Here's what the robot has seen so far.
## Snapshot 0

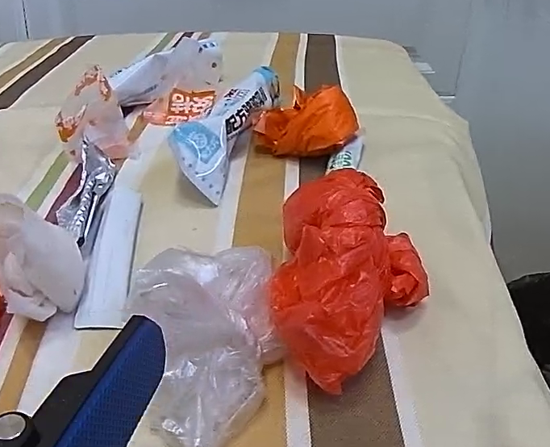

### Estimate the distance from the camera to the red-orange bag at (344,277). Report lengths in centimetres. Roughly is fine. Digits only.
16

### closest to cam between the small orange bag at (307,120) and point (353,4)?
small orange bag at (307,120)

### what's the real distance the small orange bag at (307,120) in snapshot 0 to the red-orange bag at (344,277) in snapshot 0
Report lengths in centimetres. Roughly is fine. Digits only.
14

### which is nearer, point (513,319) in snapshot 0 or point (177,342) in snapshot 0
point (177,342) in snapshot 0

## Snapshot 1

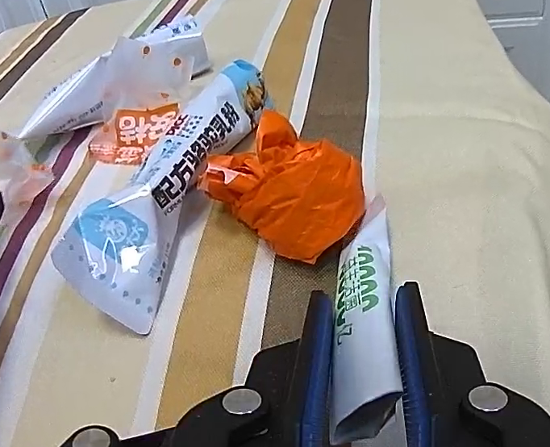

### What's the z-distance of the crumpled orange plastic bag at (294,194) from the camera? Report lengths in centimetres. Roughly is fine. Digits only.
16

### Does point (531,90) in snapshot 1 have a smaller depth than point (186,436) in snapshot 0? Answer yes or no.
no

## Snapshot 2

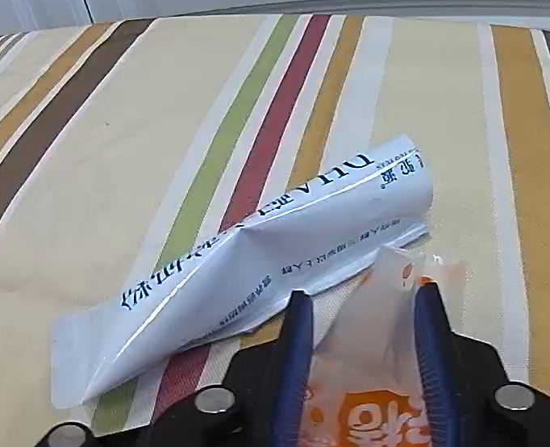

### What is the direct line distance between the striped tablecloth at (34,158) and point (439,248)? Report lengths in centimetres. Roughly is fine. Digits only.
21

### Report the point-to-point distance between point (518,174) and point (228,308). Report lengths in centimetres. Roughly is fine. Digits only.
12

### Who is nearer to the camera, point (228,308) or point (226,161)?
point (228,308)

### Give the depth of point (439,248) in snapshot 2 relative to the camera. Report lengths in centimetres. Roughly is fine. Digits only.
16

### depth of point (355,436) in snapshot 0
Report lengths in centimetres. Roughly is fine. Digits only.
15

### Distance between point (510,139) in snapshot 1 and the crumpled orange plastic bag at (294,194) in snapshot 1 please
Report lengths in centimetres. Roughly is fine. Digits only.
10

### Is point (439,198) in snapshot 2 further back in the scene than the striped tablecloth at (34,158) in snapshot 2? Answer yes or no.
no

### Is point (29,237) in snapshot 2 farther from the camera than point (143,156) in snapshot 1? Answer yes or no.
no

